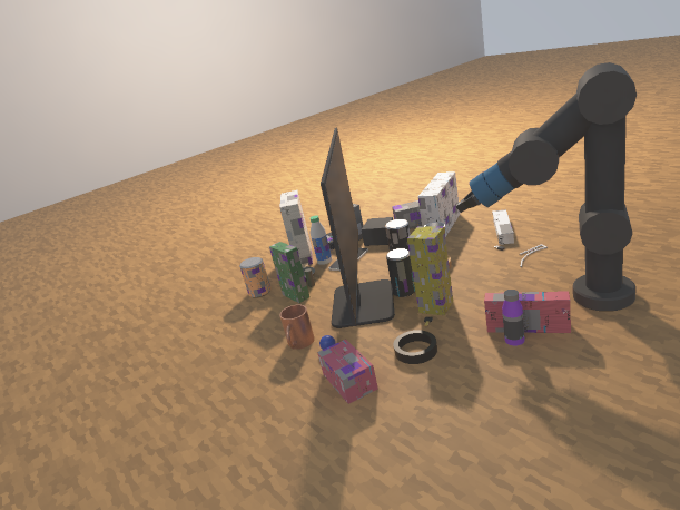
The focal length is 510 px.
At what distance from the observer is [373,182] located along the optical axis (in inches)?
96.42

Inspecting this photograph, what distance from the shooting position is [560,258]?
4.721 feet

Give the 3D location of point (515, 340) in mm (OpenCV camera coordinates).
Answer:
(386, 187, 1130)

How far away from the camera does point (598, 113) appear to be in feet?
3.317

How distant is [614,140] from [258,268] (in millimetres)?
996

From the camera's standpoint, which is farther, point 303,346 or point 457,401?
point 303,346

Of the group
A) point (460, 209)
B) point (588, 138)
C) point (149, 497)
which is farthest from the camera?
point (460, 209)

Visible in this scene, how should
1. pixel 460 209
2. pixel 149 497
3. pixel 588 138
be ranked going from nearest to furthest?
pixel 149 497 → pixel 588 138 → pixel 460 209

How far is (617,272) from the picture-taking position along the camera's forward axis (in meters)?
1.165

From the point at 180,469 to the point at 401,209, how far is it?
1133mm

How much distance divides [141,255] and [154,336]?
0.769 meters

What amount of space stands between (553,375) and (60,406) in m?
1.161

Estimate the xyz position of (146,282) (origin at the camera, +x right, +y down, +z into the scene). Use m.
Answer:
(-0.719, 0.101, 1.897)

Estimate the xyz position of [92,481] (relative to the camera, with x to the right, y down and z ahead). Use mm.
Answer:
(-493, 452, 1018)

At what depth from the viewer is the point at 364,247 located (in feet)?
5.836

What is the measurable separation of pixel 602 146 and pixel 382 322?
2.114 ft

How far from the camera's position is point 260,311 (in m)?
1.516

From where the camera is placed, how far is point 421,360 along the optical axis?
1.143m

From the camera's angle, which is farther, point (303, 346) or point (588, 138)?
point (303, 346)

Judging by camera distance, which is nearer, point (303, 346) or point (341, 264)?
point (341, 264)

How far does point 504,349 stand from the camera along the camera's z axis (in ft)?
3.718

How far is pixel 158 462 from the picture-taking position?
1029 millimetres

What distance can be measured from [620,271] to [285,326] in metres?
0.793
